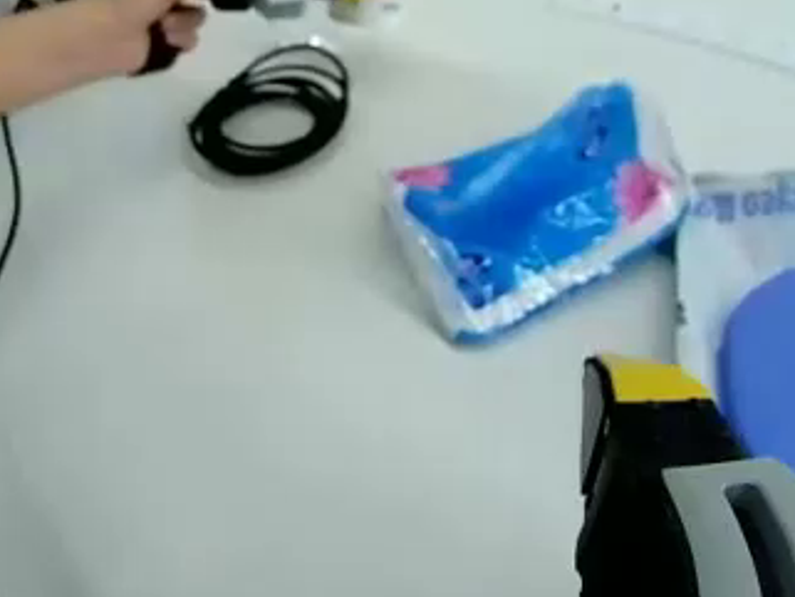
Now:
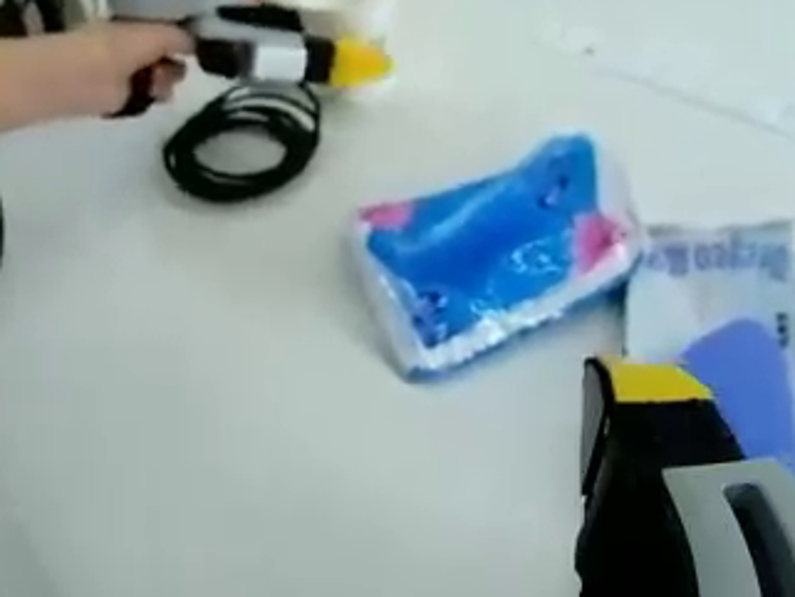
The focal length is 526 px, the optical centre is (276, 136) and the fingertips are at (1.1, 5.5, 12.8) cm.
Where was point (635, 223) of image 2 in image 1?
[679, 171]
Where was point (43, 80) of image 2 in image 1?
[58, 48]
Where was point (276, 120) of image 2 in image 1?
[304, 90]
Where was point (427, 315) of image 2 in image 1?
[472, 276]
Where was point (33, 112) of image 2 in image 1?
[52, 83]
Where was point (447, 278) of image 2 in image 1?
[487, 239]
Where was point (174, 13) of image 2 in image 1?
out of view
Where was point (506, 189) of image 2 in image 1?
[543, 143]
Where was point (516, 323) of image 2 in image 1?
[565, 280]
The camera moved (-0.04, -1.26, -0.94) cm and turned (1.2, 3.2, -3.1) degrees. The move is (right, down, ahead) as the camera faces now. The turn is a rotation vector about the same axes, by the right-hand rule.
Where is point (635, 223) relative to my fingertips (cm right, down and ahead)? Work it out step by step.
Same point in image 1: (679, 171)
Lens distortion: too large to triangulate
Depth ≈ 21.1 cm
Right of the camera ≈ 17.5 cm
Down from the camera ≈ 4.2 cm
Offset = (right, down, depth) - fingertips = (17.5, 4.2, 21.1) - (1.1, 5.5, 12.8) = (16.4, -1.3, 8.3) cm
Between the fingers? no
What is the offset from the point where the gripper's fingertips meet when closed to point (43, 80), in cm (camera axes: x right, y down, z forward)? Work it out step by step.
Same point in image 1: (58, 48)
Lens distortion: too large to triangulate
Depth ≈ 26.6 cm
Right of the camera ≈ -12.7 cm
Down from the camera ≈ -3.1 cm
Offset = (right, down, depth) - fingertips = (-12.7, -3.1, 26.6) - (1.1, 5.5, 12.8) = (-13.8, -8.6, 13.8) cm
Between the fingers? no
